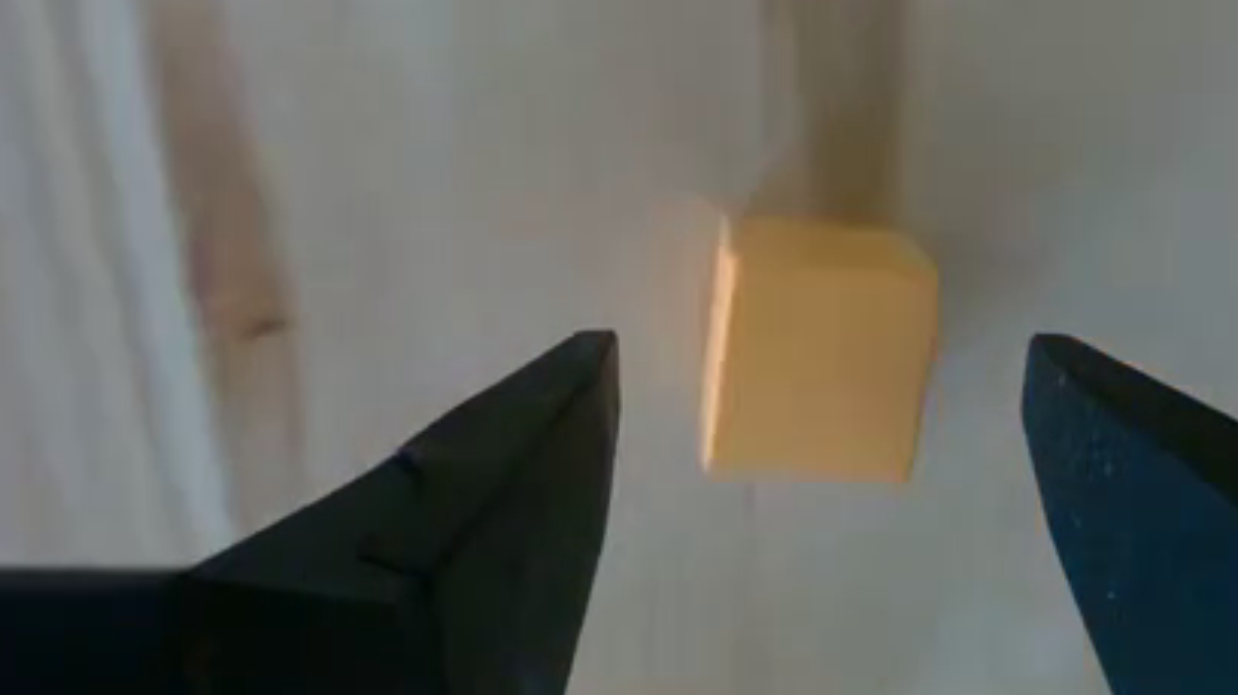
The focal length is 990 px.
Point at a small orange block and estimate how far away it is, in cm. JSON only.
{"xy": [826, 289], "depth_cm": 12.5}
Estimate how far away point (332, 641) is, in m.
0.044
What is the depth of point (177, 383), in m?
0.154
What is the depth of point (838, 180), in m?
0.152
